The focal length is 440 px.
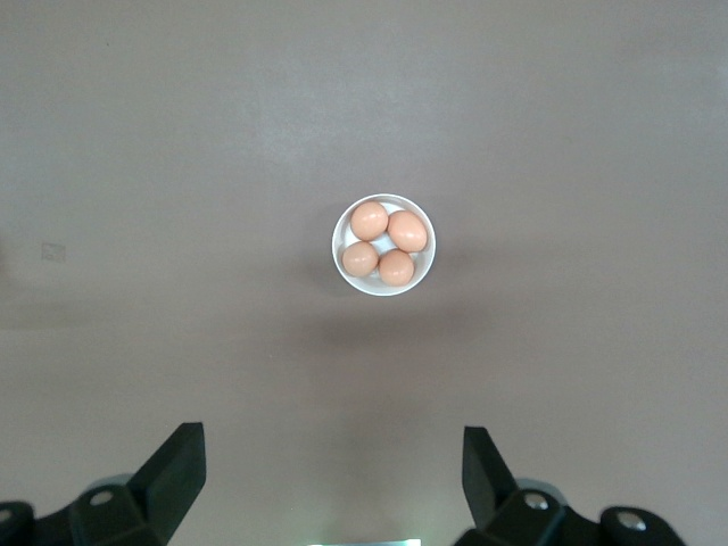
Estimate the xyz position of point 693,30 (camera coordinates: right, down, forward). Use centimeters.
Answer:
(37.5, -28.1, 50.3)

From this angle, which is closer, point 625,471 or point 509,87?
point 509,87

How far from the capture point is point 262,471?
24.73 inches

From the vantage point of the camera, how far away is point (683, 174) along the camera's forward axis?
0.539m

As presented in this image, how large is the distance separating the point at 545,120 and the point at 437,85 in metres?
0.136

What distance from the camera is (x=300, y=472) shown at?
629 millimetres

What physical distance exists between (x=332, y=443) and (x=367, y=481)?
0.265 feet

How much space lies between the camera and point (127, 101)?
0.516 meters

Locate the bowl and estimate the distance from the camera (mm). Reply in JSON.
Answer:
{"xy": [383, 245], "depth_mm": 533}

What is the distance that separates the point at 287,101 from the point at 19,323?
45.7 cm

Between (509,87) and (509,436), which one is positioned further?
(509,436)

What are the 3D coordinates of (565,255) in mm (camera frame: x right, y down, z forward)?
(255, -25, 561)

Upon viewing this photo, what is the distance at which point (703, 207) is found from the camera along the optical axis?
0.548 m

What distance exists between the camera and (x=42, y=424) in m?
0.608

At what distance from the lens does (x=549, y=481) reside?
0.636 meters

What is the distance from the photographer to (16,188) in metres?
0.538

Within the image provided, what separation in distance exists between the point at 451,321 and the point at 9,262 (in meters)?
0.574

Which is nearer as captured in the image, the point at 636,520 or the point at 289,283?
the point at 636,520
